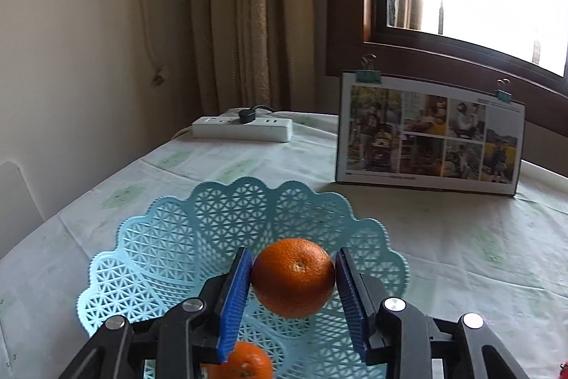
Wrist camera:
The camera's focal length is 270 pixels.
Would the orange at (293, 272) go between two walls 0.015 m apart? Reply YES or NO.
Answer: NO
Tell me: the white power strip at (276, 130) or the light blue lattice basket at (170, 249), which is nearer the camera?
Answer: the light blue lattice basket
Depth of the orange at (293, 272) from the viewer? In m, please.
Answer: 0.107 m
